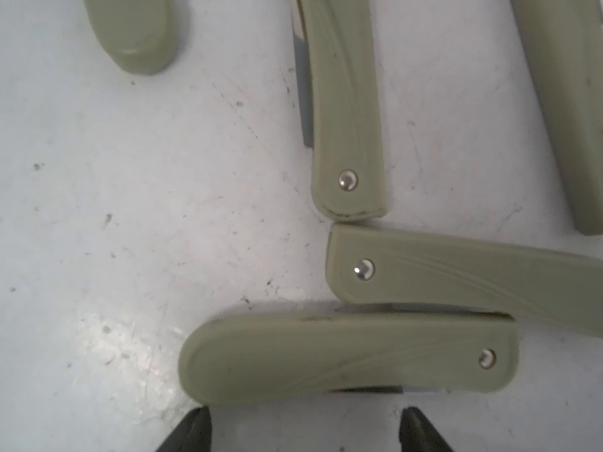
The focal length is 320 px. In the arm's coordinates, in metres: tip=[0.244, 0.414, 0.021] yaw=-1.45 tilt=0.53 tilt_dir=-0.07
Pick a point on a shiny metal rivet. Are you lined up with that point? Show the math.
Shiny metal rivet: pixel (363, 268)
Spot straight below the gripper: (305, 418)
Error right in the picture ≈ 0.015 m
Error up in the picture ≈ 0.043 m
Picture right, in the arm's axes = (cos(yaw), sin(yaw)) = (cos(-1.45), sin(-1.45)) = (0.121, -0.993)
Picture up, in the arm's axes = (-sin(yaw), cos(yaw)) = (0.993, 0.121)
Move = error right × picture right + error up × picture up = 0.015 × (0.121, -0.993) + 0.043 × (0.993, 0.121) = (0.045, -0.010) m
New position = tip + move = (0.244, 0.414) + (0.045, -0.010) = (0.289, 0.404) m
Distance to move = √(0.045² + (-0.010)²) = 0.046 m
Lined up (within 0.02 m)? 0.046 ≥ 0.02, so no
